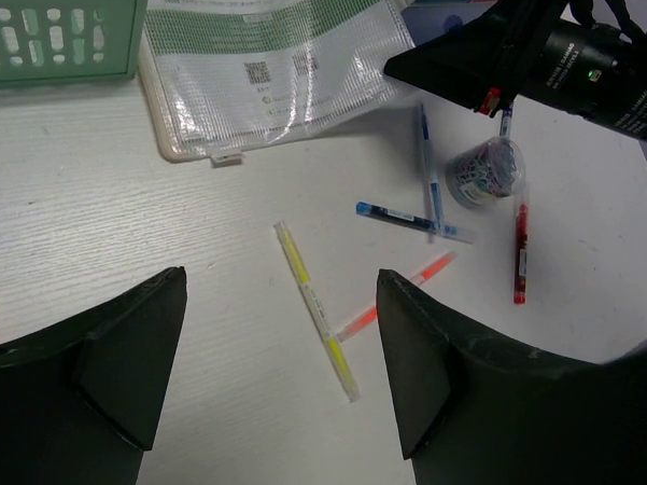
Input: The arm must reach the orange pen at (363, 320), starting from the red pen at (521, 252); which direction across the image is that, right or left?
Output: left
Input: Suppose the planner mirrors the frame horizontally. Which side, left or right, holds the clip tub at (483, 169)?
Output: left
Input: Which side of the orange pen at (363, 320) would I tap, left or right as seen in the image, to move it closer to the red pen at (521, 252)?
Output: left
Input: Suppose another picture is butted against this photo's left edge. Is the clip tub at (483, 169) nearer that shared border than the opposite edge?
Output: no
